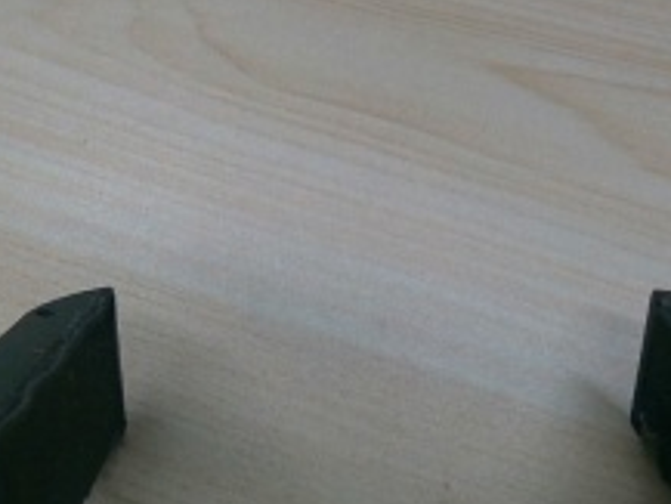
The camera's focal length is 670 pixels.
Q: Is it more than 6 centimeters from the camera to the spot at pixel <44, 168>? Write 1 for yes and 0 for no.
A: 1
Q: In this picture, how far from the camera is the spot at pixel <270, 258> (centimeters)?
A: 11.8 centimeters from the camera.
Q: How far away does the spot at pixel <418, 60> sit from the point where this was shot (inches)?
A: 5.7 inches, roughly.
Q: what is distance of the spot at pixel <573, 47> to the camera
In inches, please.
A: That's 5.8 inches.
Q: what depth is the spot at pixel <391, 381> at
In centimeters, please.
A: I'd estimate 10.6 centimeters.
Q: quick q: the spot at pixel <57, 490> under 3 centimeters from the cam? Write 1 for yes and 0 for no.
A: 0
